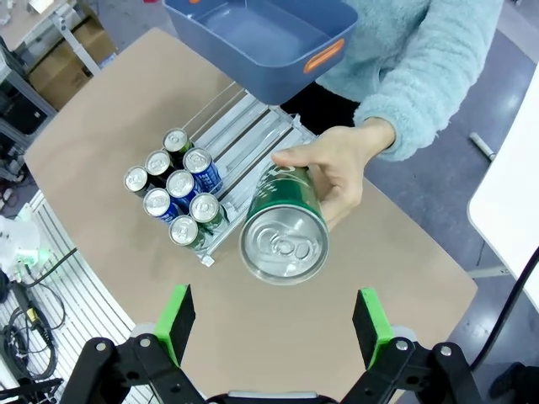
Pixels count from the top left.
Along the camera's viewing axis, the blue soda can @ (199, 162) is 53.7 cm out.
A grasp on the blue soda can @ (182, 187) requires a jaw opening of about 5.1 cm.
